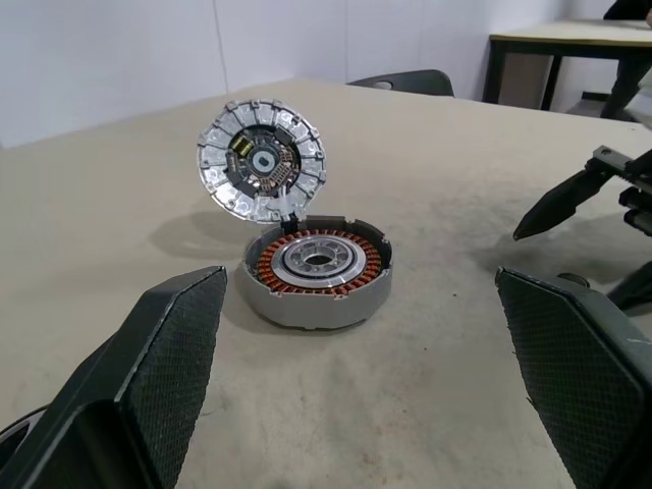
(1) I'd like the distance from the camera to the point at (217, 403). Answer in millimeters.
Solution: 180 millimeters
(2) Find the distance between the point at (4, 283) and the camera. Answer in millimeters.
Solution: 256 millimeters
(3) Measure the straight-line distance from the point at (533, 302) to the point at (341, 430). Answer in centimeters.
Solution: 11.3 centimeters
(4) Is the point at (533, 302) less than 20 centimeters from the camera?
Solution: Yep
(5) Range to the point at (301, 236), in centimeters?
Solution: 26.9 centimeters
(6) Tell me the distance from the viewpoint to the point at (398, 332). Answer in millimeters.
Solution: 219 millimeters
